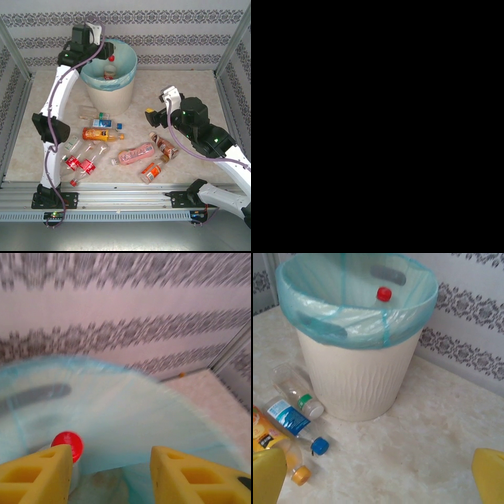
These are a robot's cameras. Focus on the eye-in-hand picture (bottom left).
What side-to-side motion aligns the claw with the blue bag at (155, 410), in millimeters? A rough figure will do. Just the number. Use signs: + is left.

-44

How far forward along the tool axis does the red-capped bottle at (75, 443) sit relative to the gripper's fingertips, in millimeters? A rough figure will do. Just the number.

79

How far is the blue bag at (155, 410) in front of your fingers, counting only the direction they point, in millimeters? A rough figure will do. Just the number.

104

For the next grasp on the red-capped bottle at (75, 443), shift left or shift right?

left

